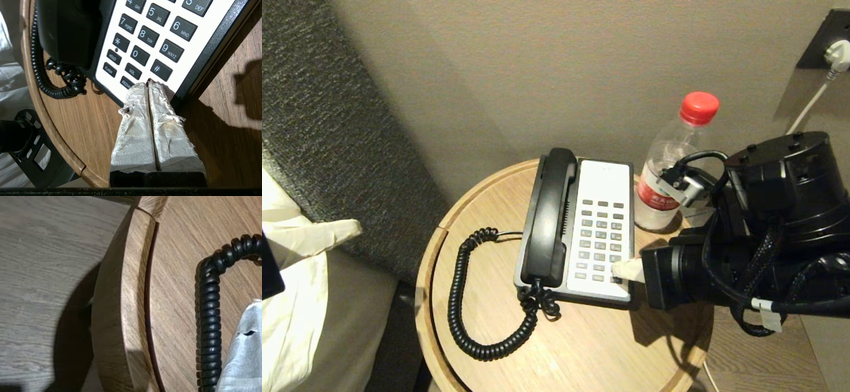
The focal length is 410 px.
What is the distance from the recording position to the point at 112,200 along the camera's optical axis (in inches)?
34.91

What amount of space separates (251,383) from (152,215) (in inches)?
8.49

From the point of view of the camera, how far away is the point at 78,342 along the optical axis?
86.1cm

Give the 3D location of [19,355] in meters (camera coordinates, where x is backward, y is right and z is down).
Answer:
(-0.841, -0.204, 0.120)

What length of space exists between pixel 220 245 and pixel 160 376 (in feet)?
0.352

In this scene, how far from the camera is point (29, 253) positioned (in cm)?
85.4

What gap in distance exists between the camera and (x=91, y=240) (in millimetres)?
876

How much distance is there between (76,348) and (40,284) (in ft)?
0.465

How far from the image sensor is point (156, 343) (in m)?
0.278

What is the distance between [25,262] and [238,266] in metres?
0.613

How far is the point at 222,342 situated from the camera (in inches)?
11.37

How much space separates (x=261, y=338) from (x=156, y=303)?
17.8 centimetres

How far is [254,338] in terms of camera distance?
109 millimetres

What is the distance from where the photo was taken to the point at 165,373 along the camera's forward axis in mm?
275

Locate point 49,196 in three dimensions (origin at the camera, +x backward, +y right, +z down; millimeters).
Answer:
(-864, -147, -185)

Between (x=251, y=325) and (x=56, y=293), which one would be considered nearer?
(x=251, y=325)

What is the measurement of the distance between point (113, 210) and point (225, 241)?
604 mm

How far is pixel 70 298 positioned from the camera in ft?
2.833

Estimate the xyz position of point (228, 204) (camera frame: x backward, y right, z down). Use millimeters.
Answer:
(-311, 75, -69)
